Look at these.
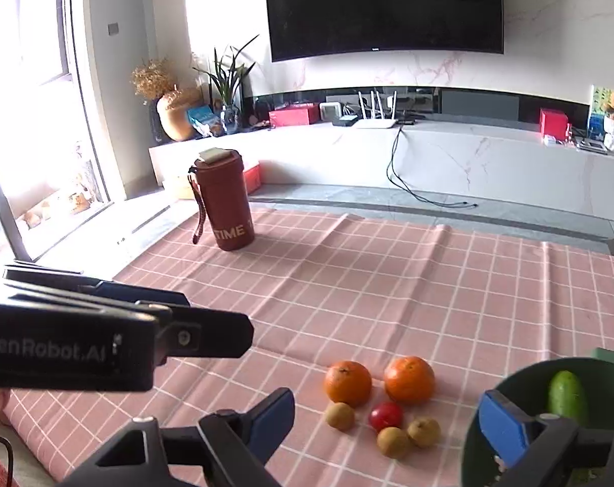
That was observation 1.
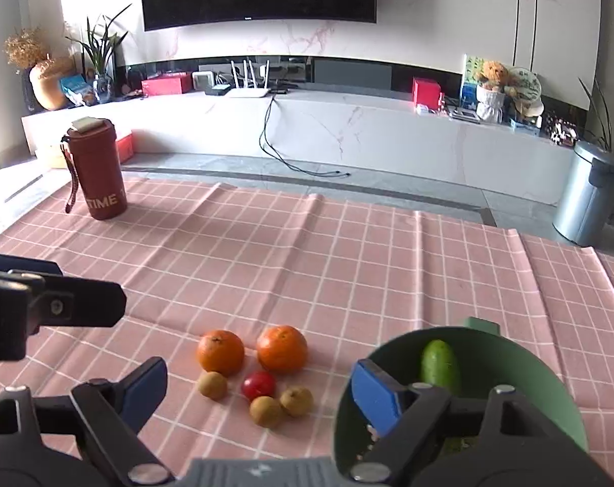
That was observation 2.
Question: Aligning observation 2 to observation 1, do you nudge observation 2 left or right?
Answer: right

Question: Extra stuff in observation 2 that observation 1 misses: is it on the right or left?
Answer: right

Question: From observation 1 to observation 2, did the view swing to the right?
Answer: yes

